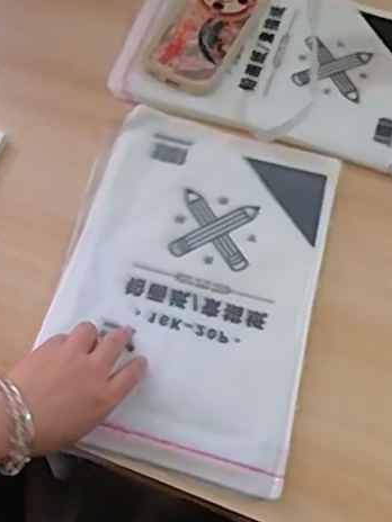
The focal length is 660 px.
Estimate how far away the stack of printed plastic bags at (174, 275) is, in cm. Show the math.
Opposite edges: (236, 136), (146, 461)
Actual span ≈ 29.5 cm
Span in pixels = √((236 - 146)² + (461 - 136)²) = 337 px
Depth = focal length · actual span / span in pixels = 660 · 29.5 / 337 = 57.8 cm
